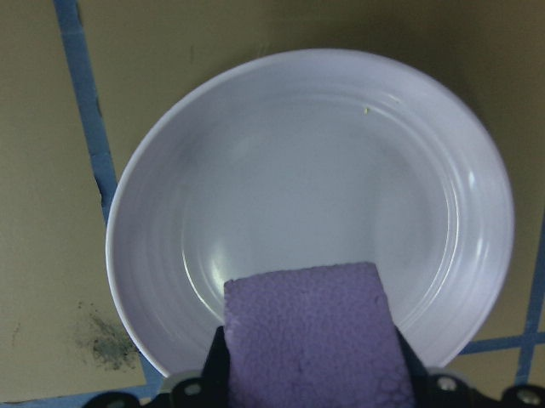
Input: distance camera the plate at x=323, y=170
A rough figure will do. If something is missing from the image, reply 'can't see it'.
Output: 20 cm
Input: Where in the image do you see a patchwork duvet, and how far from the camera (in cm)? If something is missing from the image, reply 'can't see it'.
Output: can't see it
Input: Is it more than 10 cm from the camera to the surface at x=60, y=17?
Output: Yes
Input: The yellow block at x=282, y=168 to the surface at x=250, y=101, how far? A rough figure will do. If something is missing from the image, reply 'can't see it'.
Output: can't see it
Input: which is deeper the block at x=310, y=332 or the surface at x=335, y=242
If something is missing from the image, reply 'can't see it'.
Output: The surface at x=335, y=242
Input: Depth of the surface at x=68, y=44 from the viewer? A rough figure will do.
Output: 17 cm
